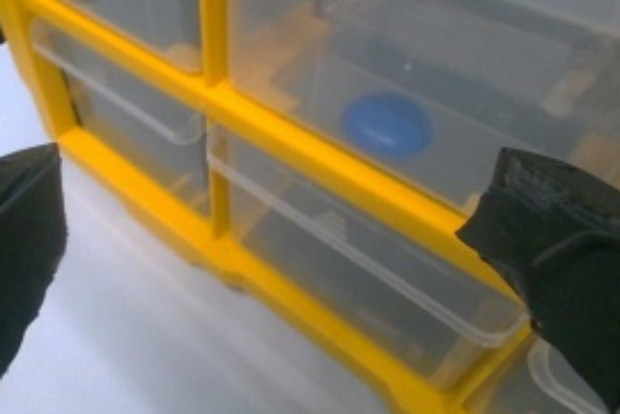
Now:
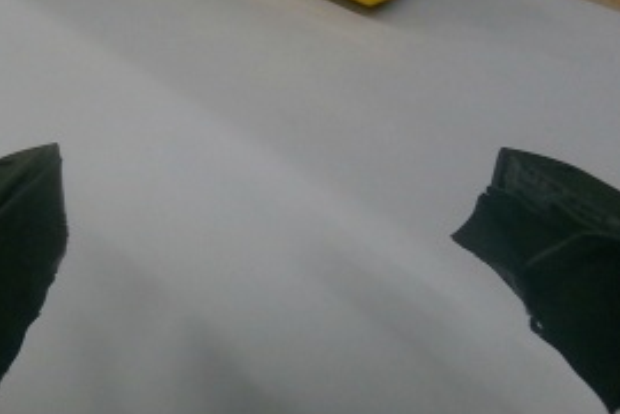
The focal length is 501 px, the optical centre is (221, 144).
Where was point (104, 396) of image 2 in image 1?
out of view
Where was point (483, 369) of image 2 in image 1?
out of view
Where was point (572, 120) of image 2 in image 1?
out of view
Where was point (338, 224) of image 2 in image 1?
out of view
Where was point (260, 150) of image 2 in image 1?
out of view
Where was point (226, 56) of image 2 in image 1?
out of view
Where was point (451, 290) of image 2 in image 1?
out of view
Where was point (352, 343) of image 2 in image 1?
out of view
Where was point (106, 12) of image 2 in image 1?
out of view
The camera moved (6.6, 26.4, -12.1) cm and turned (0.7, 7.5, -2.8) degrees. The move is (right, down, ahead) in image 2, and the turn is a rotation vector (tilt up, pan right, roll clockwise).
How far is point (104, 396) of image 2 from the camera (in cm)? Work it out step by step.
In image 1: out of view, so can't triangulate
Depth by eye ≈ 12.7 cm
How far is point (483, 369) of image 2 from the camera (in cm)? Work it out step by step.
In image 1: out of view, so can't triangulate
Depth by eye ≈ 14.3 cm
